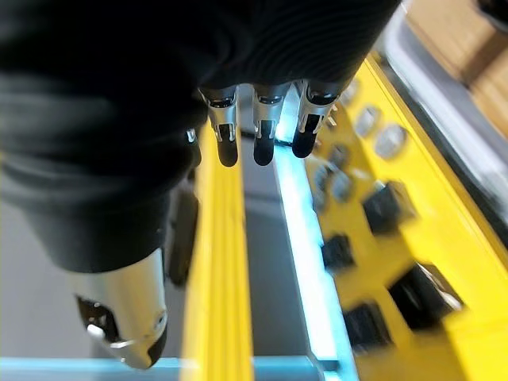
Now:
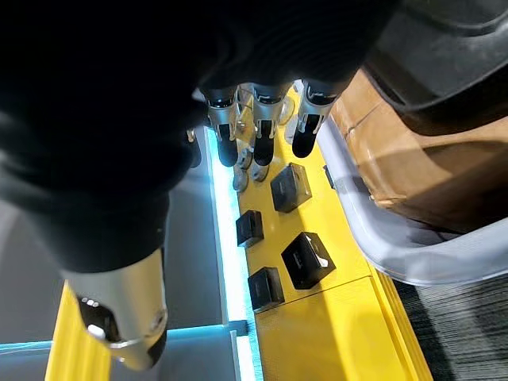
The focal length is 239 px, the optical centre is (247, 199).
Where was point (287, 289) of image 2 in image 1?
[399, 329]
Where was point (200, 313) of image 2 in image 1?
[287, 345]
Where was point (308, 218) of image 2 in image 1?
[417, 244]
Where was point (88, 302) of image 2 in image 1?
on the gripper
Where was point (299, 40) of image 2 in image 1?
on the gripper
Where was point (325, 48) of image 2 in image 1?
on the gripper
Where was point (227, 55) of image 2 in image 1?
on the gripper
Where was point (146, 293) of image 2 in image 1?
on the gripper
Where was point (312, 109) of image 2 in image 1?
on the gripper
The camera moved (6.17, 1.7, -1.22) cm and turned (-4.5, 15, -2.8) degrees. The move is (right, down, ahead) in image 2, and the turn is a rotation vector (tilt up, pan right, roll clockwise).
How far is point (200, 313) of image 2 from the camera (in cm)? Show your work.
Match in image 1: (287, 345)
Lens distortion: small
Without the rotation = (287, 345) rotated by (4.5, -15, 2.8) degrees = (217, 320)
Shift in x = 217 - 200 = 17 px
Pixels from centre = 217 - 247 = -30 px
Depth = (focal length * move right - pixels from centre * move ahead) / shift = (239 * 6.17 - (-30) * (-1.22)) / 17 = (1474.63 - 36.6) / 17 = 1438.03 / 17 = 84.6 cm
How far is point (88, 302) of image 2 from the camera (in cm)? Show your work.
Match in image 1: it moves with the camera, so can't triangulate
Depth ≈ 7.6 cm
